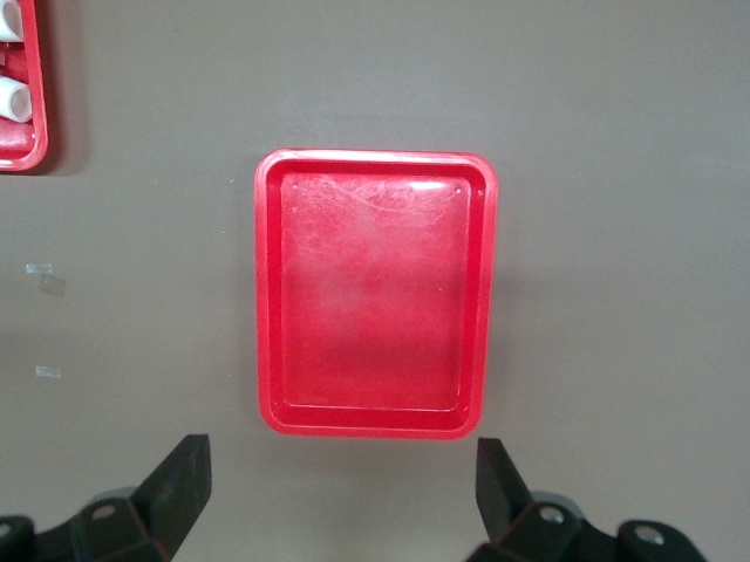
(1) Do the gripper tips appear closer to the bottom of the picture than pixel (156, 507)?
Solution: nope
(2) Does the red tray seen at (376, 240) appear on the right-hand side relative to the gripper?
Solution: yep
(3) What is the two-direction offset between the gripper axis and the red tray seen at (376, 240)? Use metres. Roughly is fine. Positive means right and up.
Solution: (0.01, 0.07)
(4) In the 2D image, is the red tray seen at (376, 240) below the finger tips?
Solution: nope
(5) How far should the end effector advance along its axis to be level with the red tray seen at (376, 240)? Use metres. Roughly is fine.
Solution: 0.37
